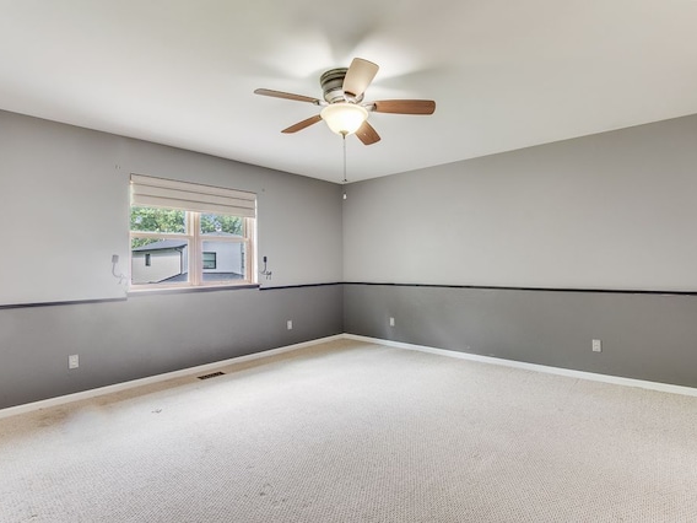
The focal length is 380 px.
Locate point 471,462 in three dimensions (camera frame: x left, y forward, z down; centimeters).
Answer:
(-73, 223, 119)

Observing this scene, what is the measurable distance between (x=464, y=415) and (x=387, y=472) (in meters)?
1.05

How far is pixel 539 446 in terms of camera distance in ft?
7.93

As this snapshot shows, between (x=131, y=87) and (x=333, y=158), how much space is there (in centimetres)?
228

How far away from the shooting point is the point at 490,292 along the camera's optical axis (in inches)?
176

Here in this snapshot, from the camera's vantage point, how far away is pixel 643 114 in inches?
130

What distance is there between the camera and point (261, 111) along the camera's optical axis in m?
3.08

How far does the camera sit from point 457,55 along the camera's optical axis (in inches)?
91.1

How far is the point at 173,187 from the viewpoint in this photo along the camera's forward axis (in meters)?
4.01

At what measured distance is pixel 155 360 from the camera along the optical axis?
12.6 ft

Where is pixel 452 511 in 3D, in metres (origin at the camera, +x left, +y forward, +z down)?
(-0.49, 1.79, 1.19)

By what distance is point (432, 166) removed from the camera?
496 centimetres

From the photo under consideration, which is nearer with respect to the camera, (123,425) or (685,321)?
(123,425)

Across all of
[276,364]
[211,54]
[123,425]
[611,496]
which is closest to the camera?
[611,496]

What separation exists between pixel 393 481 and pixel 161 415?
1.94 metres

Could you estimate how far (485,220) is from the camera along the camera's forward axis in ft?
14.9

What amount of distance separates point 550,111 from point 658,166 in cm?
125

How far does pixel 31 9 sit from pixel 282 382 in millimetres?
3224

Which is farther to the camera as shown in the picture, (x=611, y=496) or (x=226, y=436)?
(x=226, y=436)

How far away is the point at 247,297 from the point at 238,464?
2.64m

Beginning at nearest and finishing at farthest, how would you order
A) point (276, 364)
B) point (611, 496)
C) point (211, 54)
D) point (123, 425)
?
1. point (611, 496)
2. point (211, 54)
3. point (123, 425)
4. point (276, 364)

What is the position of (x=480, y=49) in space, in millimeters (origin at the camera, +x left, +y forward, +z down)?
(-789, 2253, -1267)
